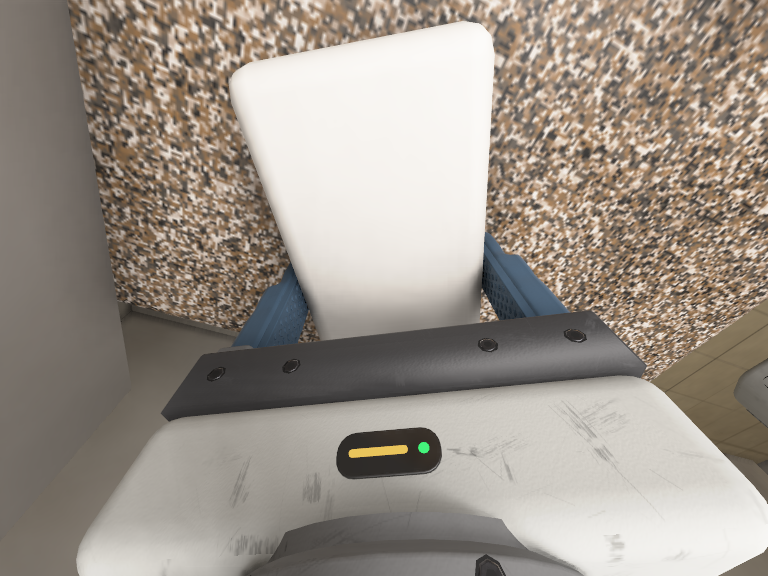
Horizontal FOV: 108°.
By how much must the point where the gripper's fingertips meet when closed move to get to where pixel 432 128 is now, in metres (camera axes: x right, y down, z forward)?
(0.013, -0.038, -0.068)

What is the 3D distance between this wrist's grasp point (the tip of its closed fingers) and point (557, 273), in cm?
12.0

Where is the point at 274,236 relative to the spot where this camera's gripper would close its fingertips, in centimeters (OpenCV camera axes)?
(-7.2, -1.6, 1.4)

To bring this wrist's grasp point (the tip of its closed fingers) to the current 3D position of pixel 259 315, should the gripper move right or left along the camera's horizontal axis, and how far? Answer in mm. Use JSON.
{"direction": "left", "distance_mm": 55}

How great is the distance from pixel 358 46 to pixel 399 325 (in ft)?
0.365

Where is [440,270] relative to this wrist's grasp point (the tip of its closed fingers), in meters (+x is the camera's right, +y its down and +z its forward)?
(0.022, 0.008, -0.036)

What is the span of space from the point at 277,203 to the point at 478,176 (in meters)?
0.078

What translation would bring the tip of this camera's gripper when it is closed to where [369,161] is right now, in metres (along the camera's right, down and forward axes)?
(-0.009, -0.029, -0.062)

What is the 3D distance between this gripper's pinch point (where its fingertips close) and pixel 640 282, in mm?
181

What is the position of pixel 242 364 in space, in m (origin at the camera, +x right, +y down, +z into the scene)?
(-0.039, 0.021, 0.077)

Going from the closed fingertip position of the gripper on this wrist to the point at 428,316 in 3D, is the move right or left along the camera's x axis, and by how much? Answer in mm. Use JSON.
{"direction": "right", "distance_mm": 19}

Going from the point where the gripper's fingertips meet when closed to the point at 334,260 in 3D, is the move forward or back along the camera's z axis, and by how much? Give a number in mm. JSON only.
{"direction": "back", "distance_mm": 40}

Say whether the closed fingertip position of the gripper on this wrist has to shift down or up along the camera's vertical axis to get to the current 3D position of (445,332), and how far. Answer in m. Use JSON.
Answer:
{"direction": "down", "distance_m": 0.028}

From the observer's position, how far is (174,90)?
0.135 m

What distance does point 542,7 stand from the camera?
0.120 metres

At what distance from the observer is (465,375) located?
63mm

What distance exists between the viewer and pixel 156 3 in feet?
0.387

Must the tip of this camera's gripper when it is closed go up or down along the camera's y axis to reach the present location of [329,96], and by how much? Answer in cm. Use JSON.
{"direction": "up", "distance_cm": 4.5}

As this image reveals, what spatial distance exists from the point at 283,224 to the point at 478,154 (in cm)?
7.9

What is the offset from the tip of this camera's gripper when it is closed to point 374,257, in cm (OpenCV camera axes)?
(-0.8, 0.3, -4.0)
